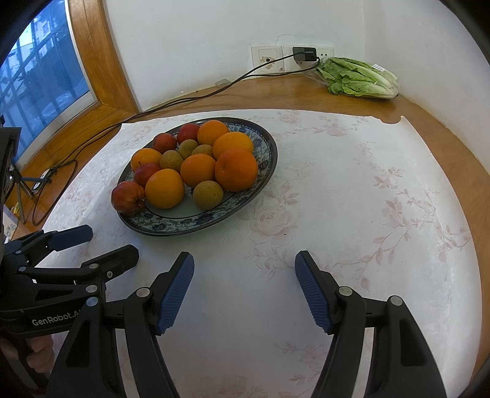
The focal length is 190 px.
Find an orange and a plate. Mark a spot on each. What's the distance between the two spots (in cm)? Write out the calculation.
Orange: at (235, 169), depth ≈ 13.9 cm
Plate: at (184, 219), depth ≈ 15.0 cm
Difference across the image ≈ 5.7 cm
Depth difference = 15.0 - 13.9 = 1.1 cm
Straight-line distance = √(difference across the image² + depth difference²) = √(5.7² + 1.1²) = 5.8 cm
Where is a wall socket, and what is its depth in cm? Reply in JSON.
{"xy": [264, 54], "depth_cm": 38.7}
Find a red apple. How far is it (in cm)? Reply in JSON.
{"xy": [187, 132], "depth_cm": 19.7}
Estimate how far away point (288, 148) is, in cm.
20.1
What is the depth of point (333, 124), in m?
0.226
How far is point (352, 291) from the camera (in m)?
0.070
